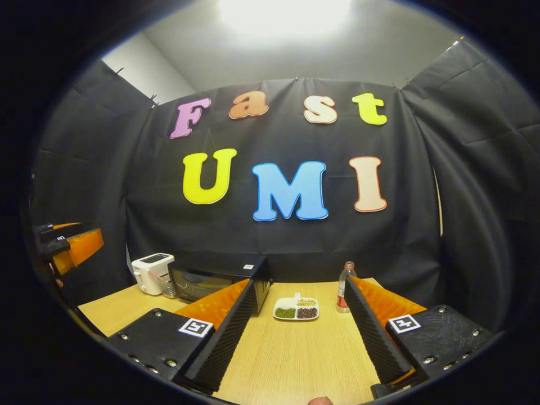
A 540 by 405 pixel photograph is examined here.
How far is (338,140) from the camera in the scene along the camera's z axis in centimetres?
74.1

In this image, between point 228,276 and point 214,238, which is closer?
point 228,276

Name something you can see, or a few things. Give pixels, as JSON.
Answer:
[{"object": "table", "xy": [294, 354]}]

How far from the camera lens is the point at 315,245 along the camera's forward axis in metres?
0.723

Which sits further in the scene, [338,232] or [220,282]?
[338,232]

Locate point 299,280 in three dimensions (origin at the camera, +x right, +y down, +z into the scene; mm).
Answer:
(126, 406, 748)

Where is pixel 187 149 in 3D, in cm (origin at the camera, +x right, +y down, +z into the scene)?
(-47.1, -32.8, 89.0)

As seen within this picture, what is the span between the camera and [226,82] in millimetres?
1688

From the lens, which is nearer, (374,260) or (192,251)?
(374,260)

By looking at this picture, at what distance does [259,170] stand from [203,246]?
0.495 m

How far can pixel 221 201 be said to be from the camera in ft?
2.682

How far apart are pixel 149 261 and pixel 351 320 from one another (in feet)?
2.661

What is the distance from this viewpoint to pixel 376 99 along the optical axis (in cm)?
73.5

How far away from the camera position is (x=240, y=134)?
2.726 feet

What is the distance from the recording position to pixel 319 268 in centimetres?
72.2

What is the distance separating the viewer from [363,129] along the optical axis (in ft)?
2.379

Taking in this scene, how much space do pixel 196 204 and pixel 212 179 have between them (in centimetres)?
16.2

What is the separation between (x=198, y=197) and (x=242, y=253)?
36.8 centimetres
